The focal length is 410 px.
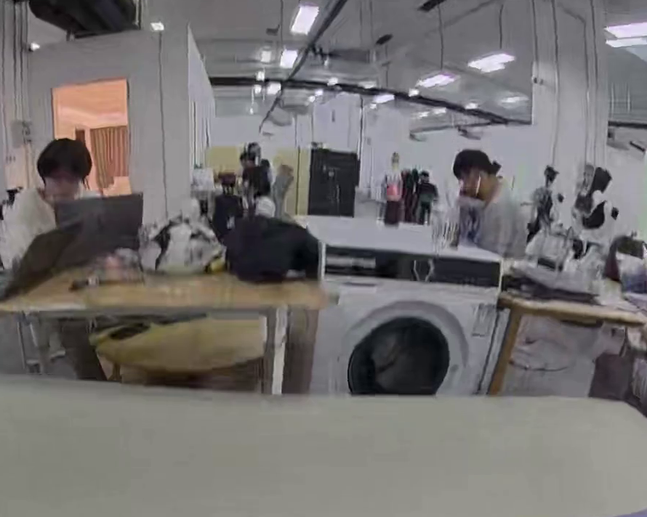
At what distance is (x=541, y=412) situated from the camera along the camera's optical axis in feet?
3.100

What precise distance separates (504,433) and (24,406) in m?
1.062

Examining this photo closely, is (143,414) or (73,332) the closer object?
(143,414)

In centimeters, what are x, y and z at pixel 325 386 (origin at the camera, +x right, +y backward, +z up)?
(1.3, -123.3, -38.8)

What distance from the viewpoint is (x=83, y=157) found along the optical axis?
54.66 inches

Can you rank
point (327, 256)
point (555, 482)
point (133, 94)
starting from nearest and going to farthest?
point (555, 482), point (327, 256), point (133, 94)

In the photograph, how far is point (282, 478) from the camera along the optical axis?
0.606 meters

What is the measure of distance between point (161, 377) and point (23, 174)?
17.075ft

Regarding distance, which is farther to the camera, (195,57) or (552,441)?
(195,57)

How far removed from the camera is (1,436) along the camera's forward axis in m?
0.555

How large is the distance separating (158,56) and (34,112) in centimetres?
192.4

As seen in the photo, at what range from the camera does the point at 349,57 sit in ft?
25.766

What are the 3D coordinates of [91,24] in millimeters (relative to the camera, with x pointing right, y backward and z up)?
(-2685, -4470, 3331)

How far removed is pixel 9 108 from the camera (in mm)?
4327

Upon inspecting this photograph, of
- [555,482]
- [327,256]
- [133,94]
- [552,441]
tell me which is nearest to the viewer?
[555,482]

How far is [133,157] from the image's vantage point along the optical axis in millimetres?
5403

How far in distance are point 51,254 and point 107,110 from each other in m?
5.459

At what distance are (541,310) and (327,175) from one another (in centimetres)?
663.2

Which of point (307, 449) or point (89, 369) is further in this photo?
point (89, 369)

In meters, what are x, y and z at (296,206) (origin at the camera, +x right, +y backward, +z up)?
(-0.465, -7.567, 0.943)

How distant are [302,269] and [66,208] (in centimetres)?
73.8

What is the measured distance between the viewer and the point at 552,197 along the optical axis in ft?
16.136

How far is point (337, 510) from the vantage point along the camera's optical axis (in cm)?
55.1
